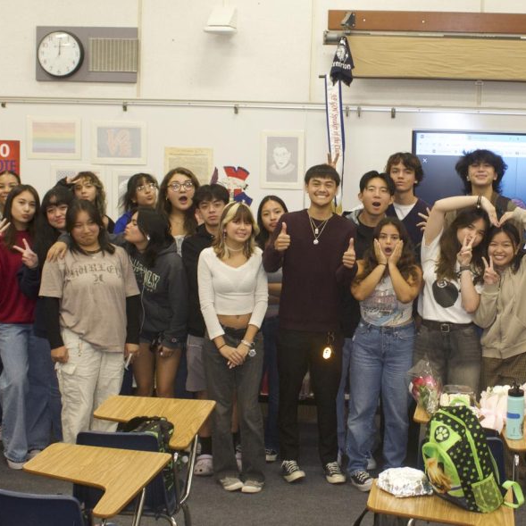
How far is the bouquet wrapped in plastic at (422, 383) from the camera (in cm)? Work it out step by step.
Endpoints: (417, 361), (433, 414)
True span ≈ 22.7 cm
Span in pixels = √((433 − 417)² + (414 − 361)²) = 55 px
Focal length ≈ 780 px
Distance from the camera = focal length × true span / span in pixels = 780 × 22.7 / 55 = 321.9 cm
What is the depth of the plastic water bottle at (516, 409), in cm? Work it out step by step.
Endpoints: (516, 384), (513, 440)
True span ≈ 21.9 cm
Span in pixels = √((516 − 513)² + (440 − 384)²) = 56 px
Distance from the camera = focal length × true span / span in pixels = 780 × 21.9 / 56 = 305.0 cm
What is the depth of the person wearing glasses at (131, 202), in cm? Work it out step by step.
Endpoints: (138, 173), (120, 234)
True span ≈ 37.4 cm
Span in pixels = √((138 − 120)² + (234 − 173)²) = 64 px
Distance from the camera = focal length × true span / span in pixels = 780 × 37.4 / 64 = 455.8 cm
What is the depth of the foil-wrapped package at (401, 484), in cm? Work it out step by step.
Endpoints: (376, 485), (427, 480)
True span ≈ 16.4 cm
Span in pixels = √((427 − 376)² + (485 − 480)²) = 51 px
Distance from the camera = focal length × true span / span in pixels = 780 × 16.4 / 51 = 250.8 cm
